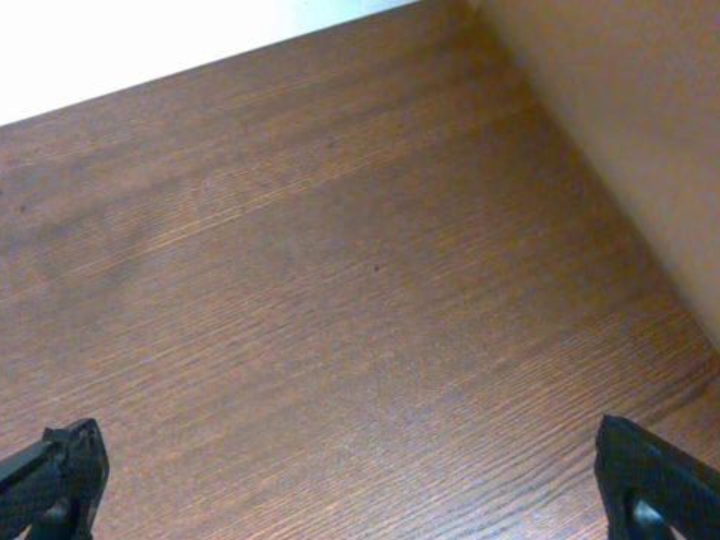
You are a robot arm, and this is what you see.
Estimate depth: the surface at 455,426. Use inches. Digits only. 13.0
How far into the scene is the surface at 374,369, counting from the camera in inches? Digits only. 13.2
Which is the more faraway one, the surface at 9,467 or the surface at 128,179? surface at 128,179
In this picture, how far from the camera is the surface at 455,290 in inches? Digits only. 14.4
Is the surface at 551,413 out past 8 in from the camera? yes
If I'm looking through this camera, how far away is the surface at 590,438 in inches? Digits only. 13.4
